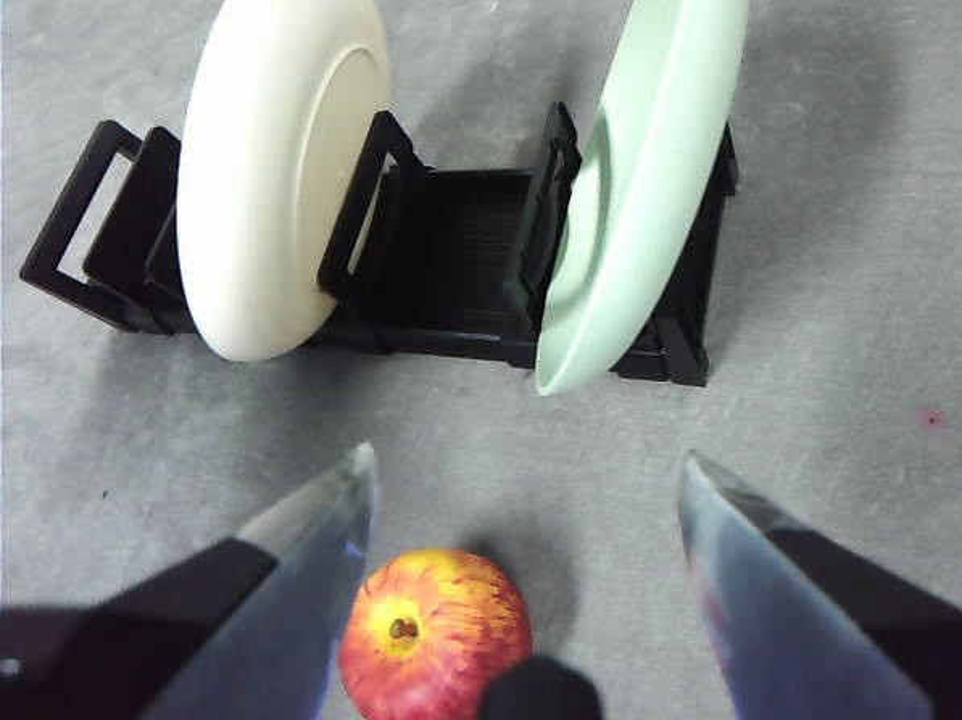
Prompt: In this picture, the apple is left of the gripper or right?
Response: Pretty sure it's left.

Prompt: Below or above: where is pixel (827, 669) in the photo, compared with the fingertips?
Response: Pixel (827, 669) appears below the fingertips in the photo.

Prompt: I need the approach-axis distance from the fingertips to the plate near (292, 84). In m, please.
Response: Estimated 0.181 m.

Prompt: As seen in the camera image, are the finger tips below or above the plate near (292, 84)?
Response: The finger tips appear below the plate near (292, 84) in the camera image.

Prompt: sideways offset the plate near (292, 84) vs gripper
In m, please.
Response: That's 0.090 m left.

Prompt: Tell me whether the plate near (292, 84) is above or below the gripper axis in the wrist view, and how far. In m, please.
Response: That's 0.060 m up, gripper frame.

